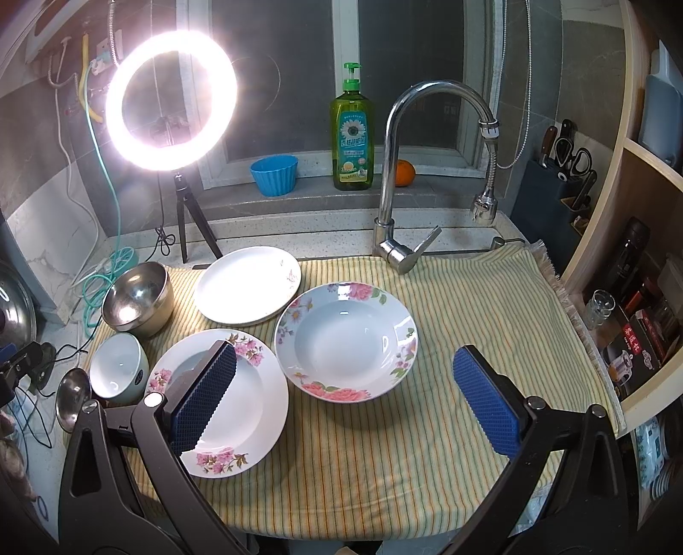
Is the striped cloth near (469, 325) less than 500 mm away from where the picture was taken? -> Yes.
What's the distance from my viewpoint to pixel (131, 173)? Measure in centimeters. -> 46.4 cm.
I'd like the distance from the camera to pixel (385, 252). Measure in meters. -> 0.446 m.
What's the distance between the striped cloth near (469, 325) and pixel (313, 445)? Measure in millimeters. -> 273 mm.
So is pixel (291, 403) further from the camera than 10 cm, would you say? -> Yes.
